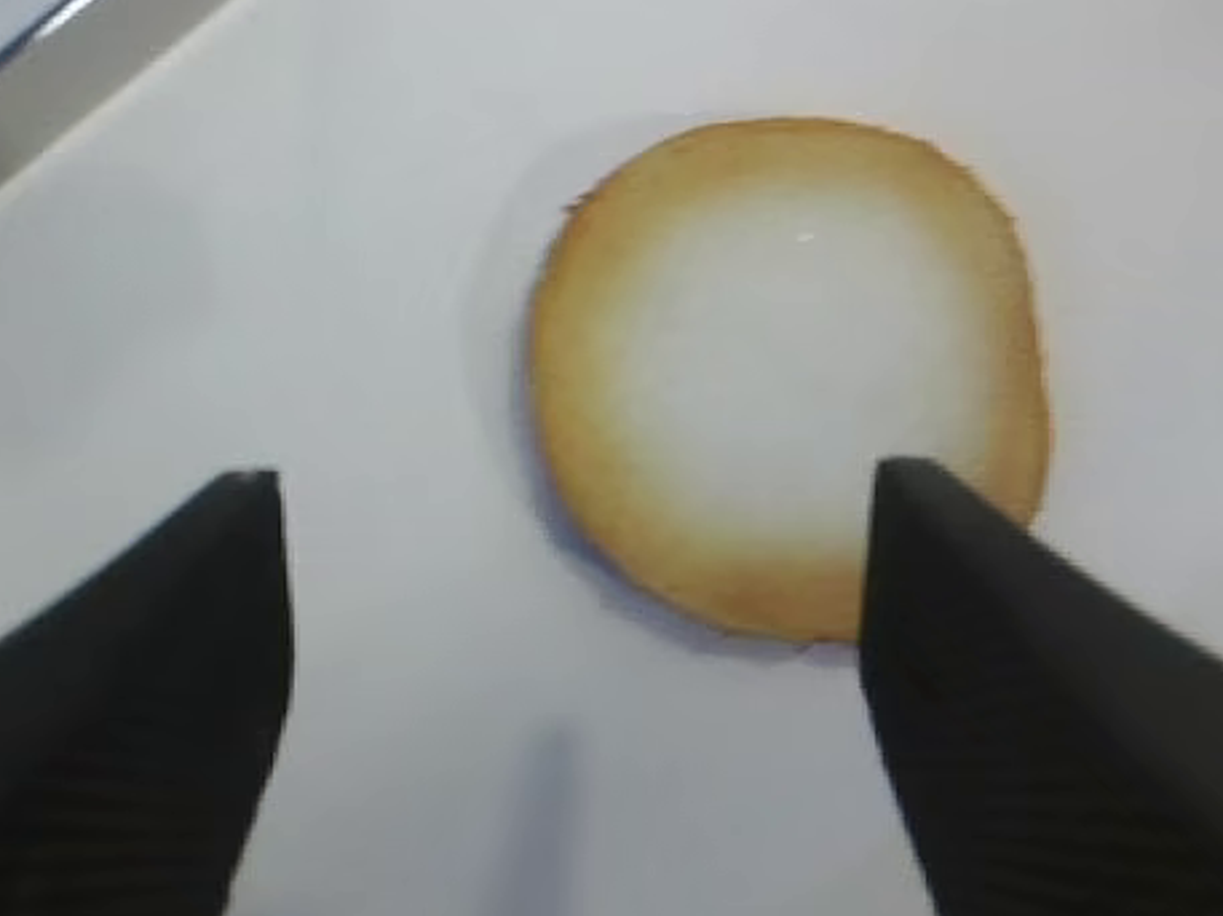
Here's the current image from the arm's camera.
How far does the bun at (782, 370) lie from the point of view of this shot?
Roughly 23.2cm.
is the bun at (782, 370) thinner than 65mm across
no
